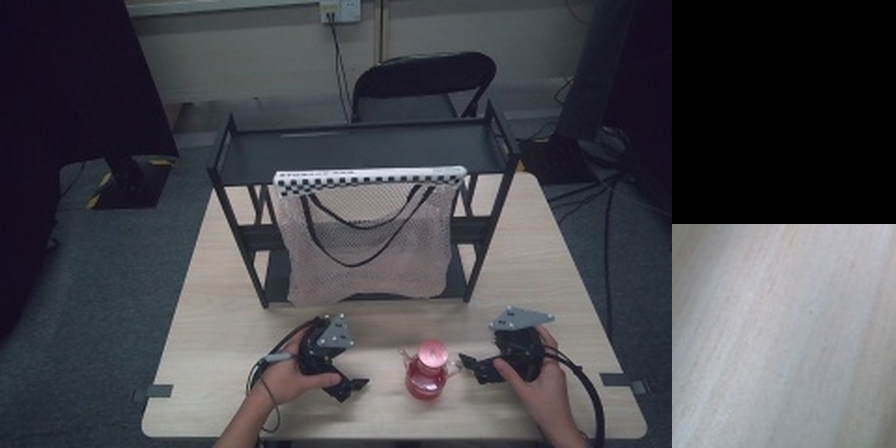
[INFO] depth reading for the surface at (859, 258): 0.119 meters
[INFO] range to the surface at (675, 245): 0.113 meters
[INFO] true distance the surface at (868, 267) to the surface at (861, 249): 0.005 meters
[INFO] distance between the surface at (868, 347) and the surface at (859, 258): 0.022 meters
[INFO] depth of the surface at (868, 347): 0.111 meters
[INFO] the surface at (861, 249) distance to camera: 0.120 meters
